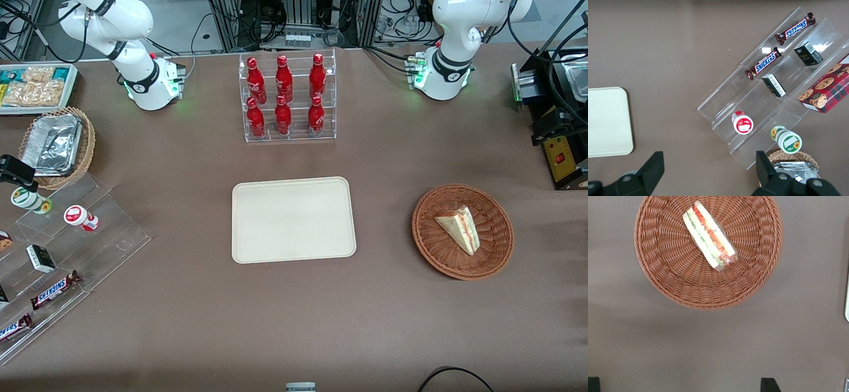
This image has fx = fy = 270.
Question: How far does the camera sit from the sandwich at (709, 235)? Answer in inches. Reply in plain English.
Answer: From where the picture was taken, the sandwich at (709, 235) is about 19.6 inches away.

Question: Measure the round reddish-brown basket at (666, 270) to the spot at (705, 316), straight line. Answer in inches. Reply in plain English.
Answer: The real-world distance between the round reddish-brown basket at (666, 270) and the spot at (705, 316) is approximately 5.6 inches.

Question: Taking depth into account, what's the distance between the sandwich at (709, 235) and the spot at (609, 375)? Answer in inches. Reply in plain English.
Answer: The distance of the sandwich at (709, 235) from the spot at (609, 375) is about 17.7 inches.

